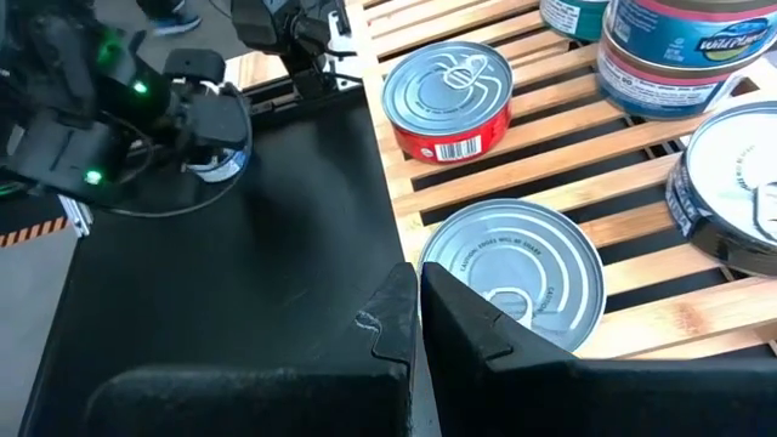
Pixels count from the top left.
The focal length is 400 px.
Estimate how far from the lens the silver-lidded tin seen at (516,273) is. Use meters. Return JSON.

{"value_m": 0.190}

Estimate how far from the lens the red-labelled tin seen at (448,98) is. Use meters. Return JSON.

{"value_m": 0.257}

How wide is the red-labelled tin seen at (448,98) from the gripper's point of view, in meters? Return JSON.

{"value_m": 0.082}

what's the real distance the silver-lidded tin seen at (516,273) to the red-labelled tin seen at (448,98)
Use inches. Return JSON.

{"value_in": 4.9}

